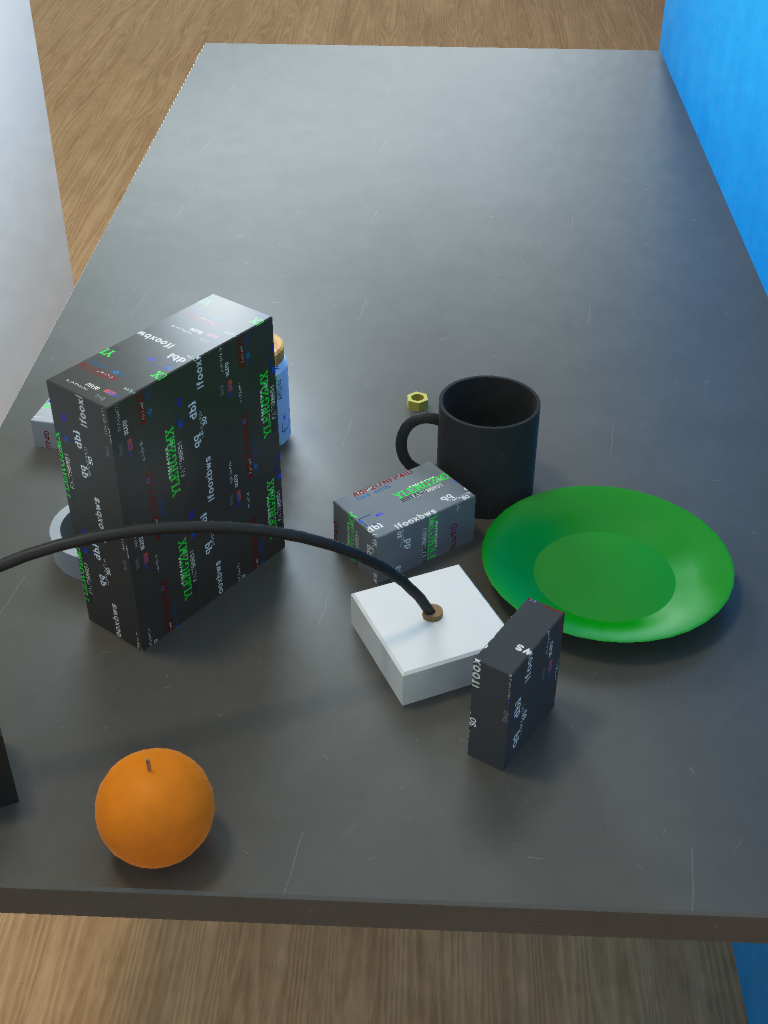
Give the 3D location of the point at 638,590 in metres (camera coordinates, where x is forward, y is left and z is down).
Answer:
(1.016, -0.205, 0.063)

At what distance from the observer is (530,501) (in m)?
1.085

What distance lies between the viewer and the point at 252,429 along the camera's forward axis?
96.8cm

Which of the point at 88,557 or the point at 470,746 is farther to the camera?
the point at 88,557

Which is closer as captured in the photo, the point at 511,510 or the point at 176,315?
the point at 176,315

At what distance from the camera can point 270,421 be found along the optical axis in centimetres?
98.2

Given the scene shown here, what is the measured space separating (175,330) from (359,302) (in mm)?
535

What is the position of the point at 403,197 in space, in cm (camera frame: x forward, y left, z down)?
(167.0, -2.6, -41.7)

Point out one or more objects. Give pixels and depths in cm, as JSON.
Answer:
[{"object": "mug", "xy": [482, 449], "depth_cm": 105.6}]

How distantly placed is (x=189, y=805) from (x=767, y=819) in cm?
37.9

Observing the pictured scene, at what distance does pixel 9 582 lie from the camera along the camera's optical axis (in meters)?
1.028

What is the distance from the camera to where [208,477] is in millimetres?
946

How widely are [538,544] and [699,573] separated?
0.438 ft

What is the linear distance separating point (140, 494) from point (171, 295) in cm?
60.1

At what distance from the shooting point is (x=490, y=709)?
0.840 meters

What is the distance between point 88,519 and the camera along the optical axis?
91.6 centimetres

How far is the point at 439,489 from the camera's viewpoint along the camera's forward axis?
1052 millimetres
